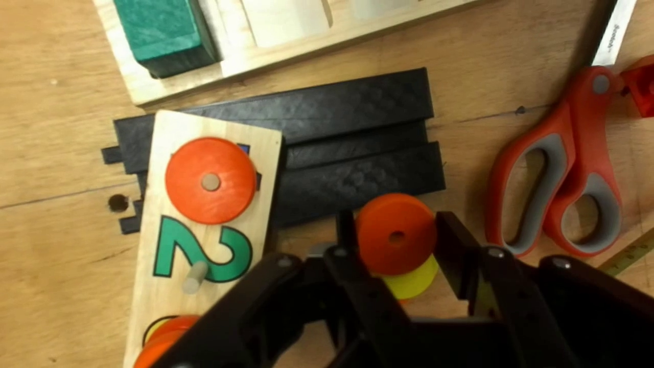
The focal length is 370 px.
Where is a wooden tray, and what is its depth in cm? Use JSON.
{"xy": [292, 48], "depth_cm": 18.2}
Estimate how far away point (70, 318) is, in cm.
18.6
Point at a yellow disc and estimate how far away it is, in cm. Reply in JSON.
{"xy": [412, 284], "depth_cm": 17.7}
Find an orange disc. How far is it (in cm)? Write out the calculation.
Position in the image: (396, 217)
Endpoints: (391, 194), (401, 273)
Size in pixels = sqrt((401 - 391)^2 + (273 - 194)^2) = 80 px
True size: about 3.5 cm
Distance from the camera = focal length * true size / size in pixels = 370 * 3.5 / 80 = 16.2 cm
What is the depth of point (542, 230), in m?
0.219
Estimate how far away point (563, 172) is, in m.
0.207
